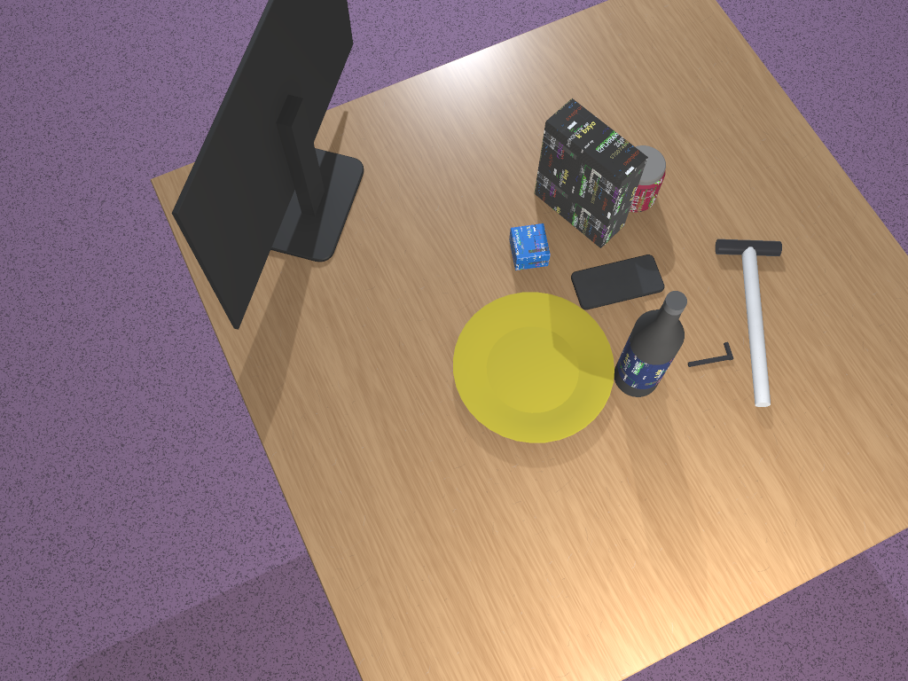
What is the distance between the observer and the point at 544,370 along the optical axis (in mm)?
1575

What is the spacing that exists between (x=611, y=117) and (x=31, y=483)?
5.216ft

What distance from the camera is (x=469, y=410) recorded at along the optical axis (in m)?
1.527

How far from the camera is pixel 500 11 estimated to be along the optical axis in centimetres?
280.0

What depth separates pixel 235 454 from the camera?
2278mm

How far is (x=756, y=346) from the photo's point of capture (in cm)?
157.1

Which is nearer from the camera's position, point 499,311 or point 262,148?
point 262,148

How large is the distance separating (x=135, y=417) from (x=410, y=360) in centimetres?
103.0

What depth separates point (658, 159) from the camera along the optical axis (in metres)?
1.617

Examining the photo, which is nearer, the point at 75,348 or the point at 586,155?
the point at 586,155

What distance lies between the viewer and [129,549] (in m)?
2.190

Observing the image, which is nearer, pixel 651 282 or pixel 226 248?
pixel 226 248

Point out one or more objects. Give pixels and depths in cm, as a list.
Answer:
- bottle (651, 347): 138.2 cm
- monitor (272, 155): 145.9 cm

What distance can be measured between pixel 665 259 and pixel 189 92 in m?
1.627

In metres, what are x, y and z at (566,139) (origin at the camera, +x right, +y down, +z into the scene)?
(0.179, -0.321, 1.497)

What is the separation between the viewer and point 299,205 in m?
1.687

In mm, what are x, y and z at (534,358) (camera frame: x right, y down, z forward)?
(135, 31, 1582)

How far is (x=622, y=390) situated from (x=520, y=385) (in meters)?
0.170
